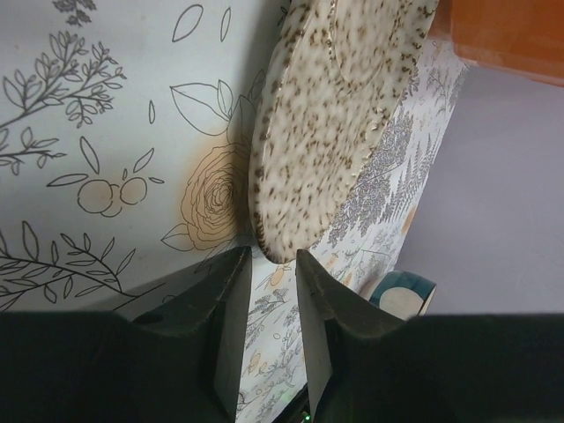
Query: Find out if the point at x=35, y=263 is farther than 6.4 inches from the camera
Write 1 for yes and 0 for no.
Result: 0
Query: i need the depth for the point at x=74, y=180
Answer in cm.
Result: 8.0 centimetres
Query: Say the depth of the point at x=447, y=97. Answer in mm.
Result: 351 millimetres
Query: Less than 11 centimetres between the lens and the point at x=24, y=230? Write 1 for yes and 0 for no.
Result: 1
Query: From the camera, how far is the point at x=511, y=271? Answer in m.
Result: 0.444 metres
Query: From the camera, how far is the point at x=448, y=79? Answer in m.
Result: 0.327 metres
